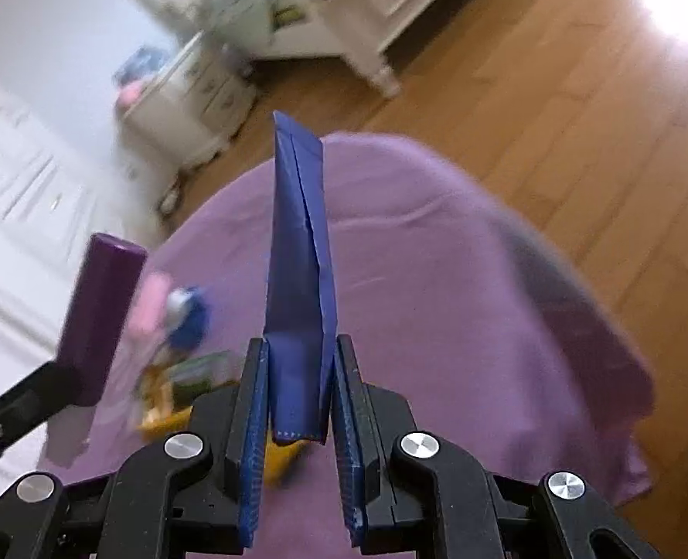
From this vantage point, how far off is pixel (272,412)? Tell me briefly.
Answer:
I'd estimate 11.7 cm.
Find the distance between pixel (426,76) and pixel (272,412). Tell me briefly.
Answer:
Roughly 168.3 cm in a straight line.
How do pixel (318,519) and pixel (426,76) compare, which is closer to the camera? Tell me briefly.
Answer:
Should be pixel (318,519).
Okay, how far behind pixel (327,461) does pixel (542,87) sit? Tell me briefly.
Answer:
Pixel (542,87) is 91.7 cm farther back.
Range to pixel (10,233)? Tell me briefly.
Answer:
100.9 cm from the camera.
